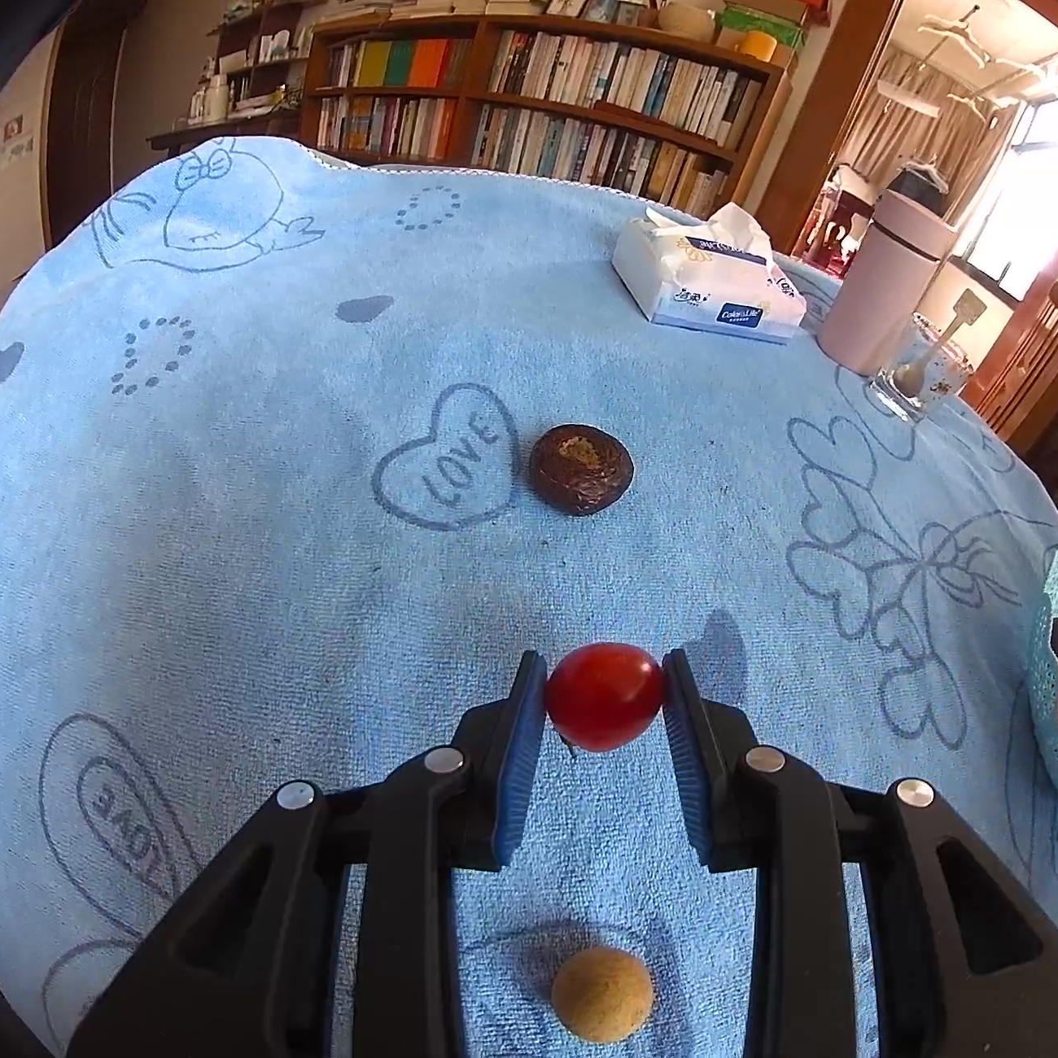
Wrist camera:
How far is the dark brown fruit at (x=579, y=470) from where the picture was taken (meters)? That's 0.181 meters.
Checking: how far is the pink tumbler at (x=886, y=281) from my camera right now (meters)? The pink tumbler at (x=886, y=281) sits about 0.305 meters away.
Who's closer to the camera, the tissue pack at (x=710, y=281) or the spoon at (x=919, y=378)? That's the tissue pack.
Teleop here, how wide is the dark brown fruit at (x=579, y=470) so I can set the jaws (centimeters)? I'd estimate 3.8 centimeters.
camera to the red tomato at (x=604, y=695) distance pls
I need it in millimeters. Roughly 113 millimeters from the viewpoint.
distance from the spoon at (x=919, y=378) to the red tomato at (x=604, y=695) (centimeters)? Around 38.1 centimeters.
